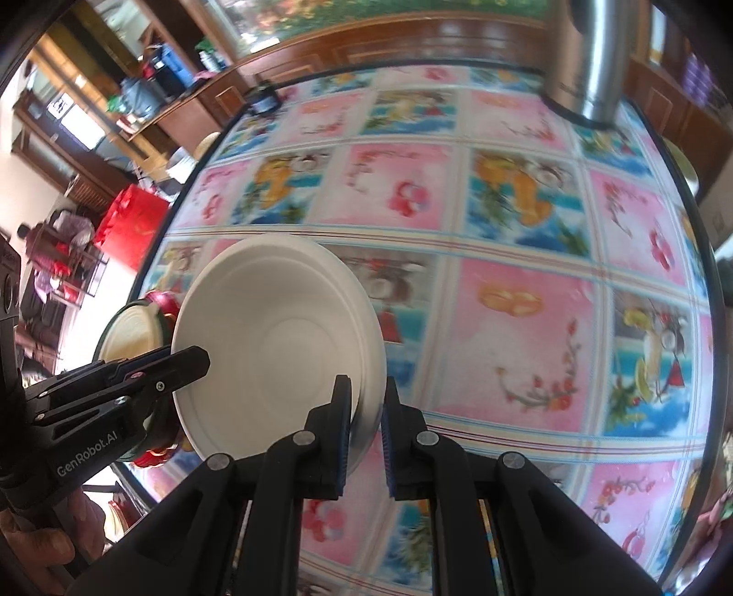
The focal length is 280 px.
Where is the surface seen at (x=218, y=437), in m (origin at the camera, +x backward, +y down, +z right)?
(-0.139, 0.075, -0.086)

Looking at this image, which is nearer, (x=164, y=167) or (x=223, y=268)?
(x=223, y=268)

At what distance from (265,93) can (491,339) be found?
20.49 inches

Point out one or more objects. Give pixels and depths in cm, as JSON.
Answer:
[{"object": "cream bowl", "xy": [128, 330], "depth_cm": 22.6}]

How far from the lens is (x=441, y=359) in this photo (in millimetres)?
201

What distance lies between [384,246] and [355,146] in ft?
0.520

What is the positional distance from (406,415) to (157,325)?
0.234m

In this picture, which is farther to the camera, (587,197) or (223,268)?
(587,197)

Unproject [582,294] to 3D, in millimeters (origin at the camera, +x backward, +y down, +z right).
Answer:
(-181, -13, 181)

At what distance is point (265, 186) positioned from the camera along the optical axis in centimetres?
32.6

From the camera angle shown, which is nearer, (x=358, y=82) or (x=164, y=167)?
(x=358, y=82)

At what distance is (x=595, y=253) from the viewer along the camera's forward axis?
0.613 feet

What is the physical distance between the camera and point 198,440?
5.25 inches

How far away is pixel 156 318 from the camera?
21.2 centimetres

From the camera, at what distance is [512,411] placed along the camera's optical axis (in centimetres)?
17.4

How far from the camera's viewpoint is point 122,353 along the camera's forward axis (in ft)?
0.739

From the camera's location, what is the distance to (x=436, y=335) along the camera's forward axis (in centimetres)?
20.8

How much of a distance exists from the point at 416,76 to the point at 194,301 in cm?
45.9
